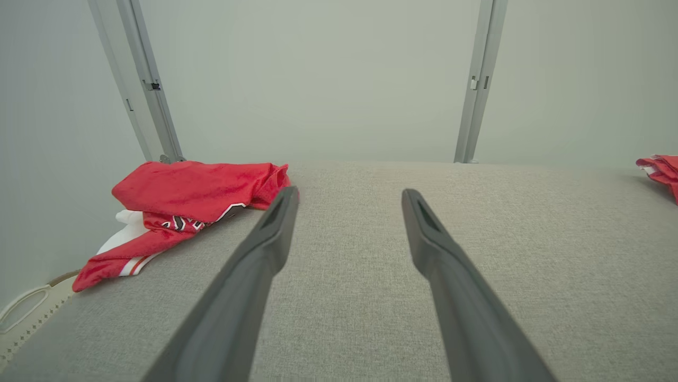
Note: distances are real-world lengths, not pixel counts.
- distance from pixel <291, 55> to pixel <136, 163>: 55.4cm
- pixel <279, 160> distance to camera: 83.7cm
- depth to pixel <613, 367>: 18.5cm
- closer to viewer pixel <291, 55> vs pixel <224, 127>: pixel <291, 55>
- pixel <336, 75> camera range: 73.6cm
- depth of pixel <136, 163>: 76.1cm
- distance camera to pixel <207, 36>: 72.3cm
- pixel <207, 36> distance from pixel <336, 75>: 37.8cm
